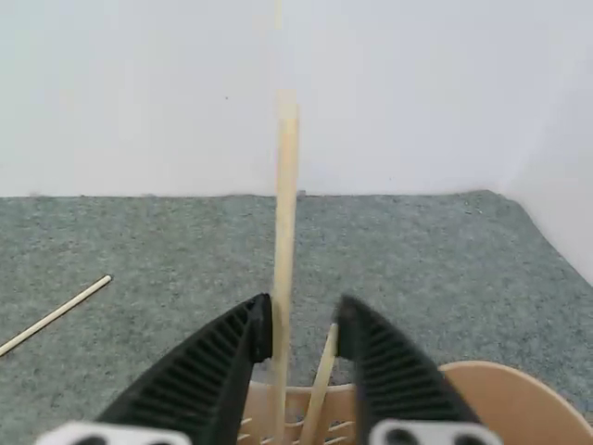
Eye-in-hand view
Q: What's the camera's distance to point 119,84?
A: 42.9 cm
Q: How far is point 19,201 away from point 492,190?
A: 60.1 cm
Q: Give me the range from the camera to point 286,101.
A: 46.3 cm
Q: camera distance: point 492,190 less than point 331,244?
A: No
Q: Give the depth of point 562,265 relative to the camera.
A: 45.7 cm
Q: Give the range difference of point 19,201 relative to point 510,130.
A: -9.6 cm
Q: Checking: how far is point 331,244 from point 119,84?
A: 27.0 cm
